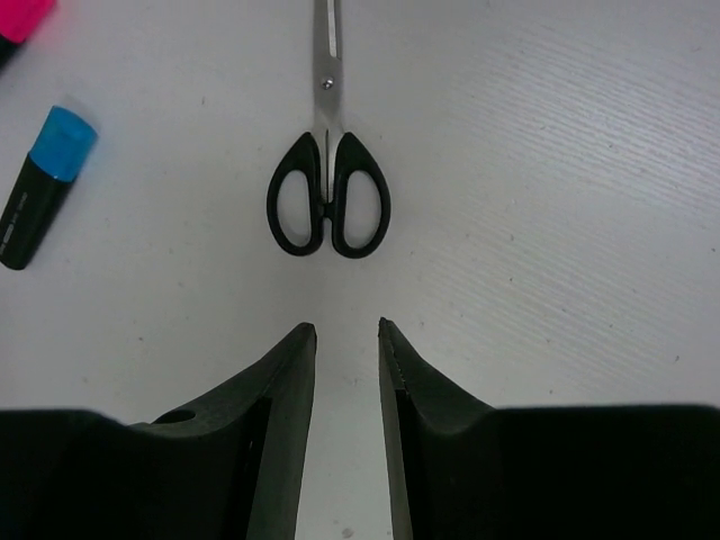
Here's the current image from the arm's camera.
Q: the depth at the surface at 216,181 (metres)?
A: Around 0.240 metres.
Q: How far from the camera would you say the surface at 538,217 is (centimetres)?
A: I'd estimate 21.1 centimetres.
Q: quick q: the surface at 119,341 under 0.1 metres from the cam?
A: No.
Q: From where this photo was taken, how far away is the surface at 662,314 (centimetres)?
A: 21.0 centimetres, roughly.
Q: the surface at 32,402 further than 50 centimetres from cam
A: No.
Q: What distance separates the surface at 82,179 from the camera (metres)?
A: Maybe 0.256 metres.
